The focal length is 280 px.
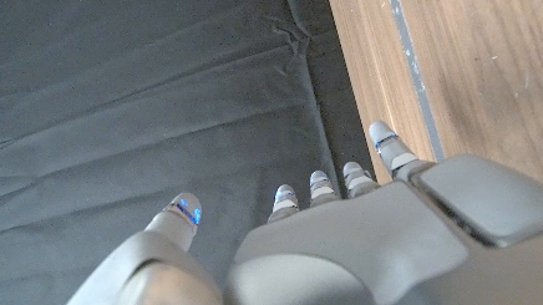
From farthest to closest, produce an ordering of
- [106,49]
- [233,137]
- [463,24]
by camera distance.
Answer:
[106,49]
[233,137]
[463,24]

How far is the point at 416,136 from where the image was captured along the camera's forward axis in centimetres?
28.6

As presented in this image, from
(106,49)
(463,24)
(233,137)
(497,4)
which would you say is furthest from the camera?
(106,49)

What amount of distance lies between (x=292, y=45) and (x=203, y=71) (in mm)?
179

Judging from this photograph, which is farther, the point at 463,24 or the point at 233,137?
the point at 233,137

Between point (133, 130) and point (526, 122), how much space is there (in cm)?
58.2

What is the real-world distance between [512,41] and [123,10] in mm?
654

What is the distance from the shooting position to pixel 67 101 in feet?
1.907

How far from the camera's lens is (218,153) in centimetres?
53.0

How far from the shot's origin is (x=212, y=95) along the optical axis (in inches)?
21.14

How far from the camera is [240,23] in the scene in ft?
1.757

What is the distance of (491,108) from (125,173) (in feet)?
1.893

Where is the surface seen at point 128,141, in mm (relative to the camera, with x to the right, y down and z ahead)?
(-282, -22, 557)

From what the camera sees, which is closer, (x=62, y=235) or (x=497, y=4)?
(x=497, y=4)

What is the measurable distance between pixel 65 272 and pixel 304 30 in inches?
24.83

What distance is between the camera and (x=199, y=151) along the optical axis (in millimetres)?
535

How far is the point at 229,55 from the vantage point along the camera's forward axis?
0.536 meters

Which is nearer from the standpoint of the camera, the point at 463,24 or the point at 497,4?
the point at 497,4

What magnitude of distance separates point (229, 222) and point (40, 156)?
1.369 feet

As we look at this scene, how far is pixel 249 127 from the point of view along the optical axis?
524 mm

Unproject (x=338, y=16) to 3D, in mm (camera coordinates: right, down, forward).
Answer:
(121, -226, 485)

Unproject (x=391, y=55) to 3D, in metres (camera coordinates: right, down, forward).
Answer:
(0.130, -0.097, 0.291)

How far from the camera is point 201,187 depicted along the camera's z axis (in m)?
0.531
